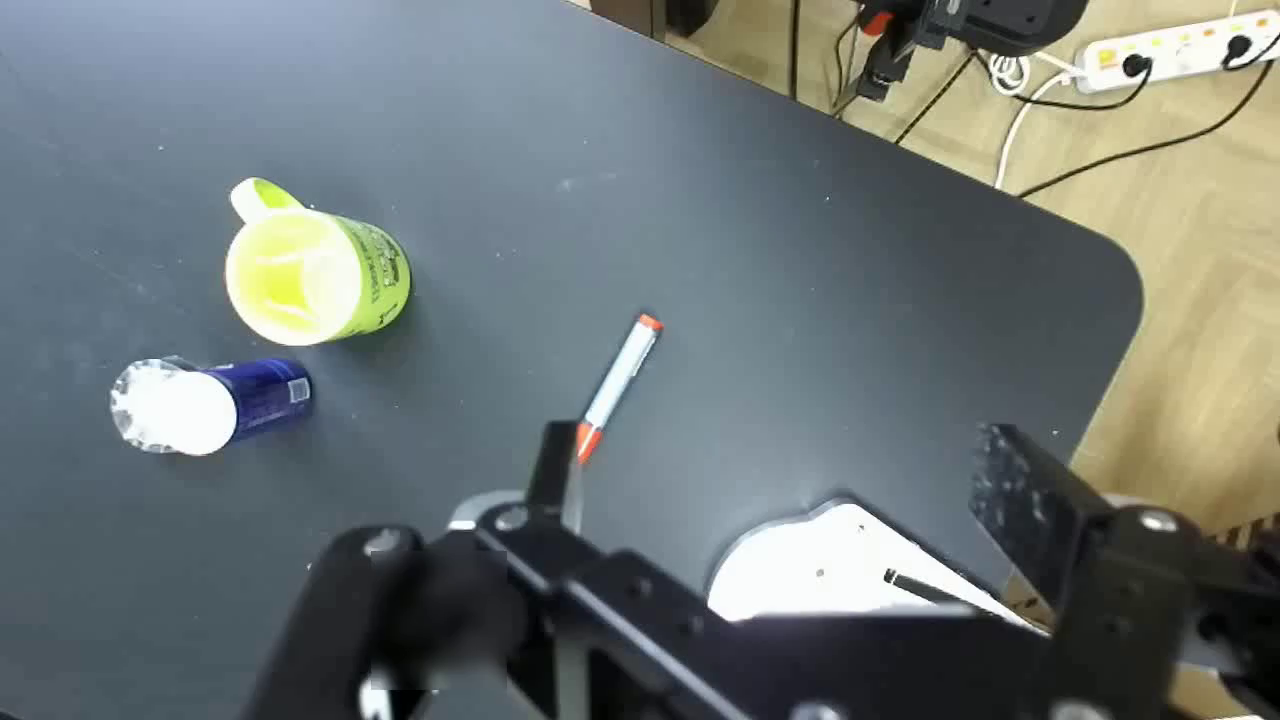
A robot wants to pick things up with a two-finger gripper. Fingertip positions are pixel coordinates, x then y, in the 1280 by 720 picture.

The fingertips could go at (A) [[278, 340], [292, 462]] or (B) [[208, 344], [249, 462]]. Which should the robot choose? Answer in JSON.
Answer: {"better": "B", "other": "slips"}

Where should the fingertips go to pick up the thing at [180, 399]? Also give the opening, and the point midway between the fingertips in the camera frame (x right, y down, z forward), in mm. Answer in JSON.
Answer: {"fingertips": [[212, 352], [246, 455]], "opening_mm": 72, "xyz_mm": [-277, 27, 492]}

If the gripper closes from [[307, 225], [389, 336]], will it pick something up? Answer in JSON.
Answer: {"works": false, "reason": "finger_hits_object"}

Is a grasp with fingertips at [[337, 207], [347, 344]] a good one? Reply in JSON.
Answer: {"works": true}

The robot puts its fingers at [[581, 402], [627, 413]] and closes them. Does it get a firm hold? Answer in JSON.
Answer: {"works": true}

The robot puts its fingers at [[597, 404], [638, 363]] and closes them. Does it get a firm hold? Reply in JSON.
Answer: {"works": false, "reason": "too_narrow"}

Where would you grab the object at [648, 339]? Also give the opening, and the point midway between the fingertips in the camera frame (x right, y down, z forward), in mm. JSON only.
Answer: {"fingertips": [[601, 360], [646, 385]], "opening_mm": 39, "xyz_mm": [-15, 7, 554]}

